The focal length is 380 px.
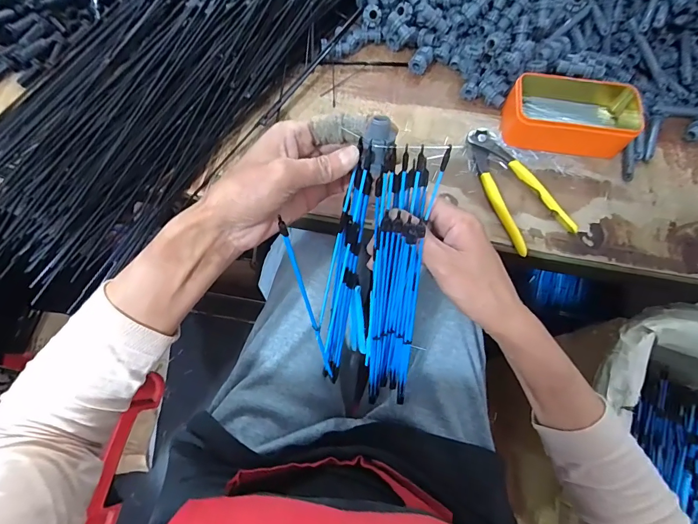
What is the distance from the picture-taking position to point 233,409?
0.446 meters

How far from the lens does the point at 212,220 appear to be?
0.266 metres

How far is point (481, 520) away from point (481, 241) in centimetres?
33.0

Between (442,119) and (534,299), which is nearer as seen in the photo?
(442,119)

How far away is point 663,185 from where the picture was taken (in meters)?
0.453

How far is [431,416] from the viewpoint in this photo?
1.460 feet

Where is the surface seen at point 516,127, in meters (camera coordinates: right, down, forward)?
(0.197, -0.158, 0.445)

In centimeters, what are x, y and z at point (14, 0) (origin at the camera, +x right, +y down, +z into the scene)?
(-43.1, -33.7, 48.8)

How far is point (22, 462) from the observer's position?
0.262m

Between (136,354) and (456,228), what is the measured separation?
273mm

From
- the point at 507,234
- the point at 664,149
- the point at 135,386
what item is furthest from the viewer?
the point at 664,149

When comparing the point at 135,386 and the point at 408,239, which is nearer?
the point at 408,239

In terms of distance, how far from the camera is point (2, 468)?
255mm

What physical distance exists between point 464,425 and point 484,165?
31.2cm

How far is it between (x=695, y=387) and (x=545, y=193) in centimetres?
50.4

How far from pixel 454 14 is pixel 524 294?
2.425 feet

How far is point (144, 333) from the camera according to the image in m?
0.299

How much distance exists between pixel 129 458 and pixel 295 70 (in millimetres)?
1015

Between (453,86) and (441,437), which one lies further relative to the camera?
(453,86)

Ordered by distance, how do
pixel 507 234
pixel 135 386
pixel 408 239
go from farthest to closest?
pixel 507 234, pixel 135 386, pixel 408 239

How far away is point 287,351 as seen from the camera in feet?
1.482

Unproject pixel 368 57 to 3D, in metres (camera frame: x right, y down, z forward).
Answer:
(0.026, -0.277, 0.514)

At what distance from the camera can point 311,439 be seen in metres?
0.433
